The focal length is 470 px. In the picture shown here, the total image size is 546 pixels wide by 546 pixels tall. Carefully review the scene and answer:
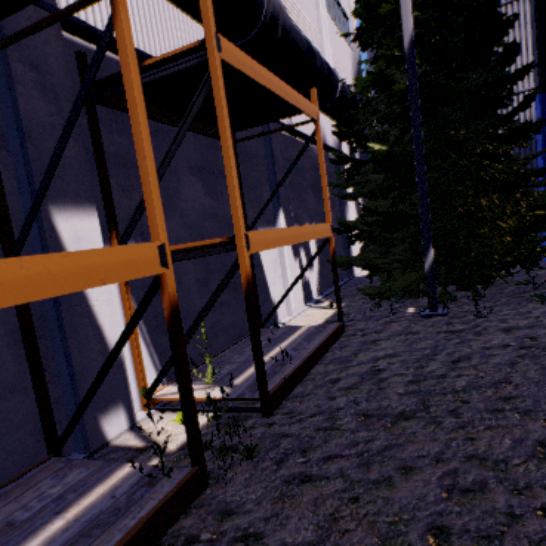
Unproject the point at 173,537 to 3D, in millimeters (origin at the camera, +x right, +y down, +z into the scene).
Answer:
(-768, 2049, 3403)

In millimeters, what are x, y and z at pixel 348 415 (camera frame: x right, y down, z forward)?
(849, 1672, 5493)

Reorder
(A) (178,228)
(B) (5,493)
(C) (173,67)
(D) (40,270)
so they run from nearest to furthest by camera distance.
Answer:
(D) (40,270) → (B) (5,493) → (C) (173,67) → (A) (178,228)

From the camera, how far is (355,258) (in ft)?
55.3

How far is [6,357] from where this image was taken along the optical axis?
4.44m

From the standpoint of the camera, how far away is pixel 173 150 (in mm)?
5759

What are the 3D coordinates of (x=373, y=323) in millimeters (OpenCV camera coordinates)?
(2109, 1145, 10496)

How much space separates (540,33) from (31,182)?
15.9 meters

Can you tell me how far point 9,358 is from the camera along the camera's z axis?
447 centimetres

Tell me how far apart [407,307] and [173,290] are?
8.89 meters

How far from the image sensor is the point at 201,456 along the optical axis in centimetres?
410

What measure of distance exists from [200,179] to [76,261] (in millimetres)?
6128

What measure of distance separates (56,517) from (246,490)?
5.22ft

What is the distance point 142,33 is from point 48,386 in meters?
5.70

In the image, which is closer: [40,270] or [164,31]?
[40,270]

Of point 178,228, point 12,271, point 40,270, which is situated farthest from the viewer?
point 178,228

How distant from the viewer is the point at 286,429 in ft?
17.2

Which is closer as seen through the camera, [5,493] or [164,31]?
[5,493]

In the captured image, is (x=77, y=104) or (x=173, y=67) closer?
(x=77, y=104)

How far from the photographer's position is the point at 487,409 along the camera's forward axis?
5237mm

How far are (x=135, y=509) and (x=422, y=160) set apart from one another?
886 centimetres

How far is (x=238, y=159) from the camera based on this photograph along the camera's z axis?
1070cm

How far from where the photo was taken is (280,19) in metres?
9.03
